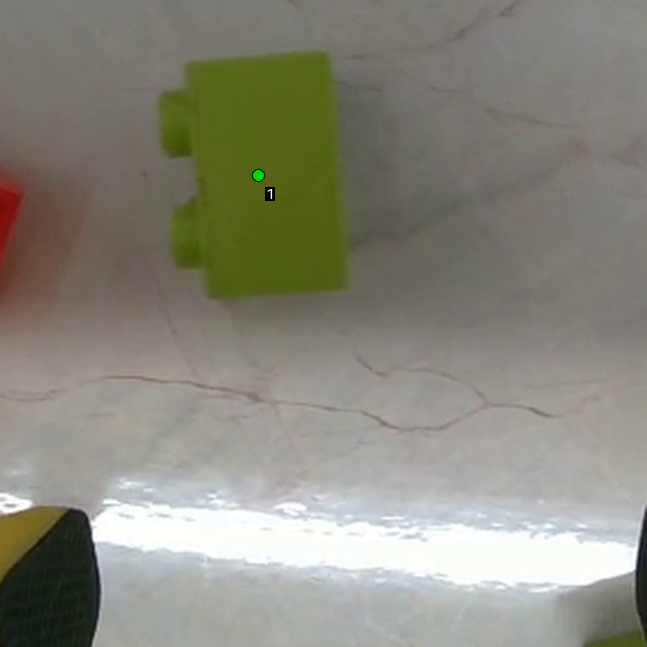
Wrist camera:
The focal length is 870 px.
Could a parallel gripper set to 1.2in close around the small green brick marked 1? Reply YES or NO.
YES.
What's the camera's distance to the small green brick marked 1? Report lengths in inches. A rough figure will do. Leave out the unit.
4
